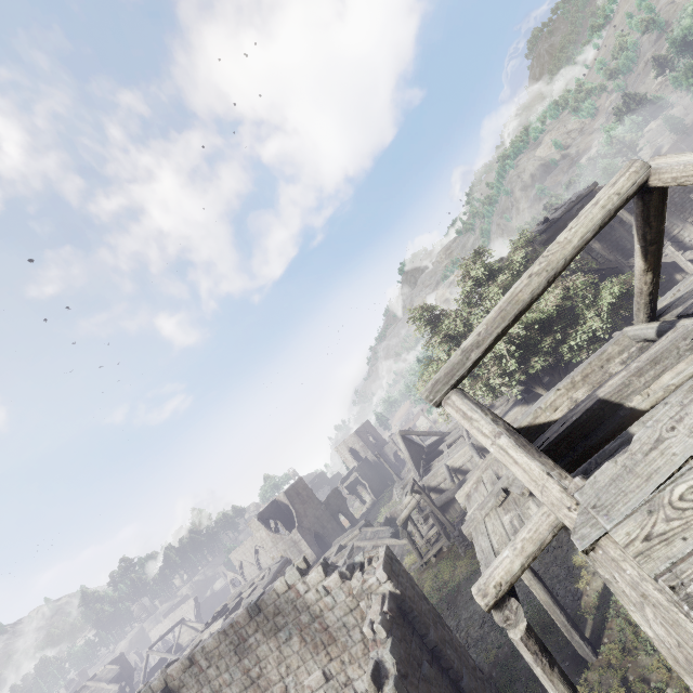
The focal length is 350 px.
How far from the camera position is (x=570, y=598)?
12.0 meters

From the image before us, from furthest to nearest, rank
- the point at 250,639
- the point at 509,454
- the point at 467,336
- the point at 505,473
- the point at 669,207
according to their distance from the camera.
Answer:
1. the point at 669,207
2. the point at 467,336
3. the point at 250,639
4. the point at 505,473
5. the point at 509,454

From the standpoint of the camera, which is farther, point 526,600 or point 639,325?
point 526,600

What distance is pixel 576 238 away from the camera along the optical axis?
18.5 feet

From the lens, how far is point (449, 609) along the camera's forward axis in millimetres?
17125

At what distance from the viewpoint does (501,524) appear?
24.1 ft

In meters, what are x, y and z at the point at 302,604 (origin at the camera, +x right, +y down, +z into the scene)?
(-1.46, 8.58, 11.51)

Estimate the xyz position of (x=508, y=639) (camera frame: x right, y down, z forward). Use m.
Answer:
(5.91, 10.69, 12.64)

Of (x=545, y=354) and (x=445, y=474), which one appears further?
(x=445, y=474)

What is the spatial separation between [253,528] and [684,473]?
46825mm

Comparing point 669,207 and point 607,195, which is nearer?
point 607,195

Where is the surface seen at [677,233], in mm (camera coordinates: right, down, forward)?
(21003, -7184, 22000)

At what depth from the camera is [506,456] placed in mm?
4668

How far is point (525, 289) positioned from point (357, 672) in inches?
501

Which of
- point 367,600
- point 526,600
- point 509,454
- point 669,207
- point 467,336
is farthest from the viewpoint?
point 669,207

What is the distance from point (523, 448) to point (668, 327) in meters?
6.16

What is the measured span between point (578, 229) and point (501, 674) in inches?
572

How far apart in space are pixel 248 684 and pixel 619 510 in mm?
14624

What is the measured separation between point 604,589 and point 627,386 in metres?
8.45

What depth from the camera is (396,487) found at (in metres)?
44.1

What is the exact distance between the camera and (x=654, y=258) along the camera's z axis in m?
6.84

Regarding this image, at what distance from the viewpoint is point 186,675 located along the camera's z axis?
12.5m

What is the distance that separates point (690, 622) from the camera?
2.60 meters
